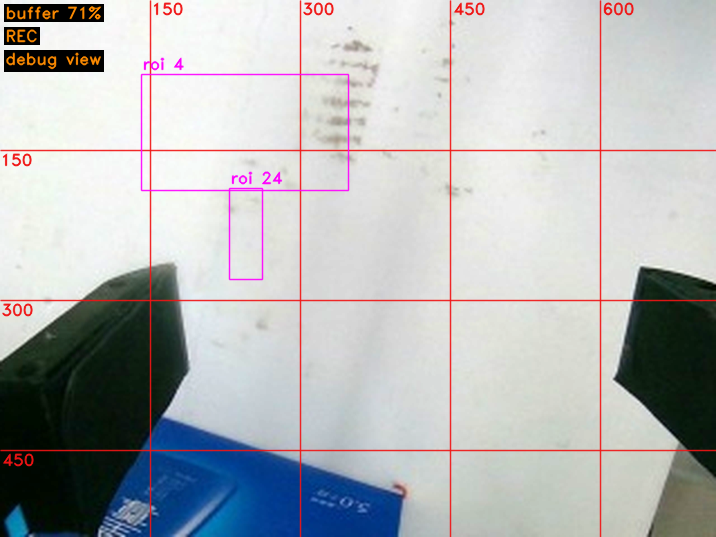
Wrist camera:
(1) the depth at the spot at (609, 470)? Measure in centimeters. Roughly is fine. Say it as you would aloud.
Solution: twenty-eight centimetres
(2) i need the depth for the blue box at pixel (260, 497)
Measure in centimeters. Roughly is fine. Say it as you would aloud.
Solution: twenty-seven centimetres
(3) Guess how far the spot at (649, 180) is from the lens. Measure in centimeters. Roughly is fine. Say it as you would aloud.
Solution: twenty-seven centimetres
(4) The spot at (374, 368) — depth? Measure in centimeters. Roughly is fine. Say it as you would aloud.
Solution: thirty centimetres
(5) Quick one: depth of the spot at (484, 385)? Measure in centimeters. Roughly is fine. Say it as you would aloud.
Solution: twenty-nine centimetres
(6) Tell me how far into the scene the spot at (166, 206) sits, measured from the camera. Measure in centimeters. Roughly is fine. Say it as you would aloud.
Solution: thirty-one centimetres
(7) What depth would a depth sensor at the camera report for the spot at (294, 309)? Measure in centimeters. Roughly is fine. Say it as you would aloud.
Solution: thirty-one centimetres
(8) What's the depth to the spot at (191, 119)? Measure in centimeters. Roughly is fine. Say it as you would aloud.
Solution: thirty-one centimetres
